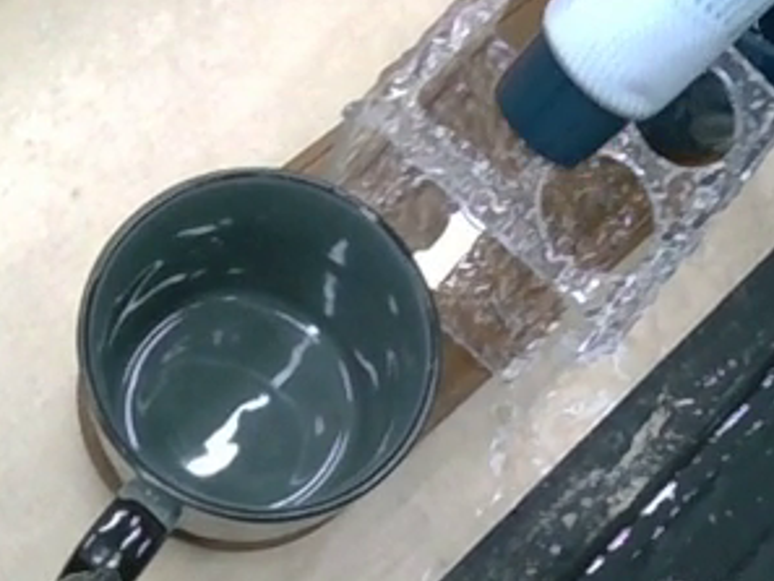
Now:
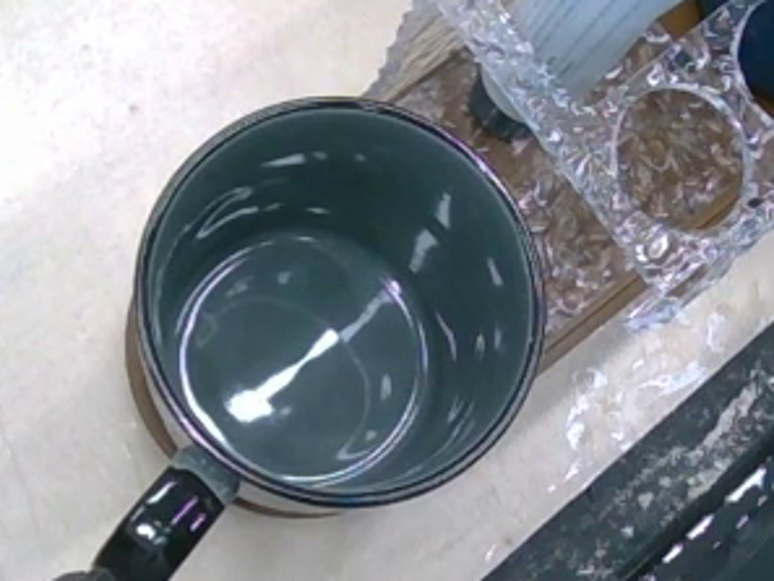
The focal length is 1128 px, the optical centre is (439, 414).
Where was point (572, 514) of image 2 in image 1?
[501, 536]
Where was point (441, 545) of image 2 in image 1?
[380, 571]
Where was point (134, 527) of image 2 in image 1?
[88, 555]
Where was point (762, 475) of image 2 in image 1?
[673, 488]
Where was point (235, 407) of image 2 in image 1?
[181, 453]
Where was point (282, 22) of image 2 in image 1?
[207, 108]
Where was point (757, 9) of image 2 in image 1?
hidden
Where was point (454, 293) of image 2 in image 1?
[363, 327]
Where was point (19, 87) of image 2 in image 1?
out of view
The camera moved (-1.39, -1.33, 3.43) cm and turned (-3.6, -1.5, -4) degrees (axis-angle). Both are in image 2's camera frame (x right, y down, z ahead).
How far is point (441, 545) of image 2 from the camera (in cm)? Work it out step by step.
In image 1: (380, 571)
Lens distortion: small
Without the rotation = (380, 571) rotated by (3.6, 1.5, 4) degrees = (402, 496)
Disparity in y = 496 - 545 = -49 px
Pixels from centre = 496 - 414 = 82 px
Depth = (focal length × move down - pixels from centre × move ahead) / disparity = (1128 × (-1.33) - 82 × 3.43) / (-49) = (-1500.24 - 281.26) / (-49) = -1781.5 / (-49) = 36.4 cm
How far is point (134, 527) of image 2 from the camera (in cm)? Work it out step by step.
In image 1: (88, 555)
Lens distortion: small
Without the rotation = (88, 555) rotated by (3.6, 1.5, 4) degrees = (115, 459)
Disparity in y = 459 - 527 = -68 px
Pixels from centre = 459 - 414 = 45 px
Depth = (focal length × move down - pixels from centre × move ahead) / disparity = (1128 × (-1.33) - 45 × 3.43) / (-68) = (-1500.24 - 154.35) / (-68) = -1654.59 / (-68) = 24.3 cm
